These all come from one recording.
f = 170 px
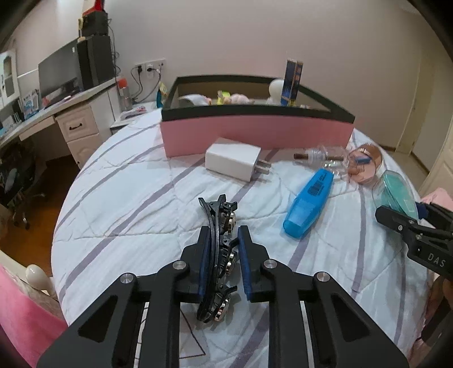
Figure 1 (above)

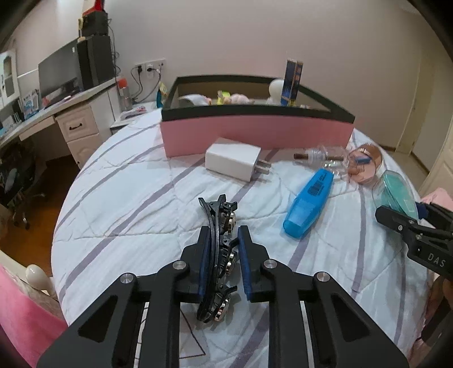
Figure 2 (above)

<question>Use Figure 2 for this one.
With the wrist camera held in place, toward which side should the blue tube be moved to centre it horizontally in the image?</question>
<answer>left</answer>
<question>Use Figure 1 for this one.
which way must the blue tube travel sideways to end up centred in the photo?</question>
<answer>left</answer>
